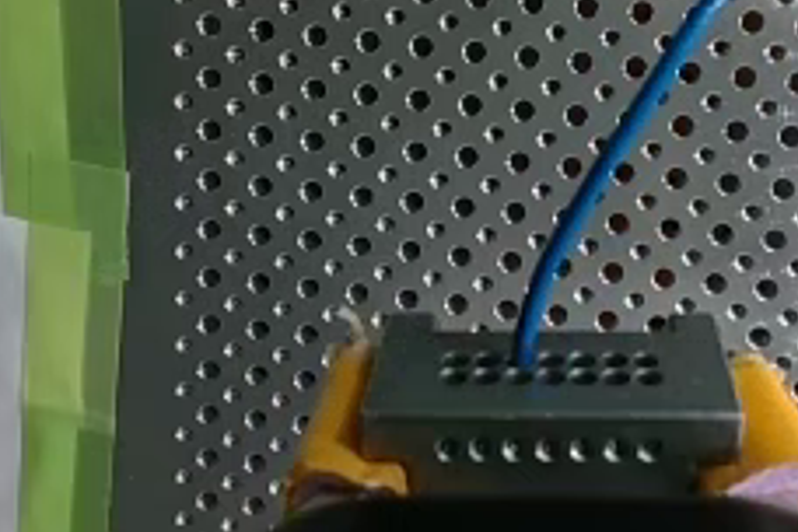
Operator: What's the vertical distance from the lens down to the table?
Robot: ~0.393m
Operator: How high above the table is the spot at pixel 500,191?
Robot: ~0.000m
